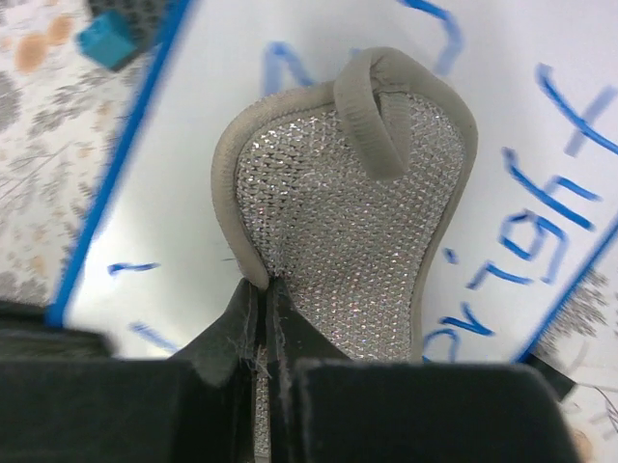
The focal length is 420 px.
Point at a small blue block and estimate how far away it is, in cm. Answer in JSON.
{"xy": [103, 40], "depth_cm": 31.5}
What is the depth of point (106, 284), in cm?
14.2
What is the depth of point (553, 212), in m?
0.224
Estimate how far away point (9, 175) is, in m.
0.398
